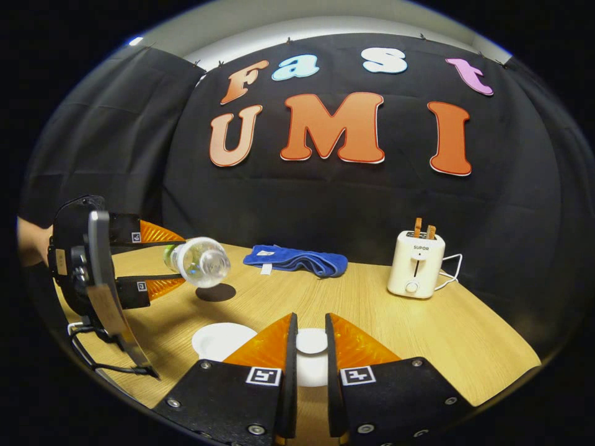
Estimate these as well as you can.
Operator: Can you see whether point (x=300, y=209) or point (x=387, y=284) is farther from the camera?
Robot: Point (x=300, y=209)
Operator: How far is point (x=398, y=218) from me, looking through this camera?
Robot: 557 millimeters
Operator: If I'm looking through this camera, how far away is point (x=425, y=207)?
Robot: 508 millimeters
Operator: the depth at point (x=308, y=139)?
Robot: 622 millimeters
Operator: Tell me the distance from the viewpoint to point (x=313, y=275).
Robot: 563 millimeters
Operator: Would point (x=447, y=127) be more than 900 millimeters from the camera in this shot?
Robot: No
